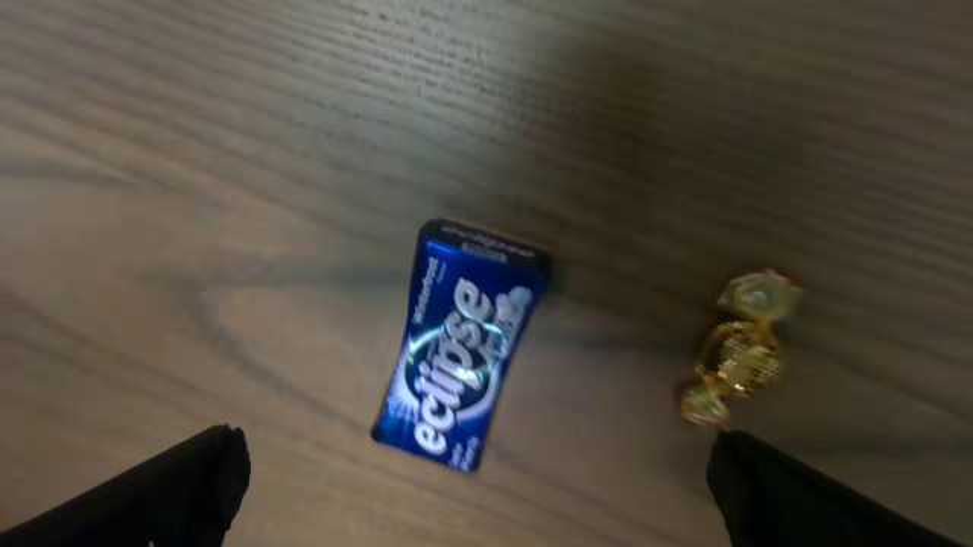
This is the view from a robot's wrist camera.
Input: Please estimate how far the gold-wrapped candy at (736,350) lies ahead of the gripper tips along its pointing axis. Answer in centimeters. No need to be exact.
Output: Approximately 5 cm.
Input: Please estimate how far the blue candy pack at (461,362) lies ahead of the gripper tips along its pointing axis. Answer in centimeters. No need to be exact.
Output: Approximately 5 cm.
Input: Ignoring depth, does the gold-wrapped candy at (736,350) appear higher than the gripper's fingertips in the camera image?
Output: Yes.
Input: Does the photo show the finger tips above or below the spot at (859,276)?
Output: Below.
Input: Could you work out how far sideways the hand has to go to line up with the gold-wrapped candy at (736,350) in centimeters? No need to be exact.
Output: Right: 7 cm.
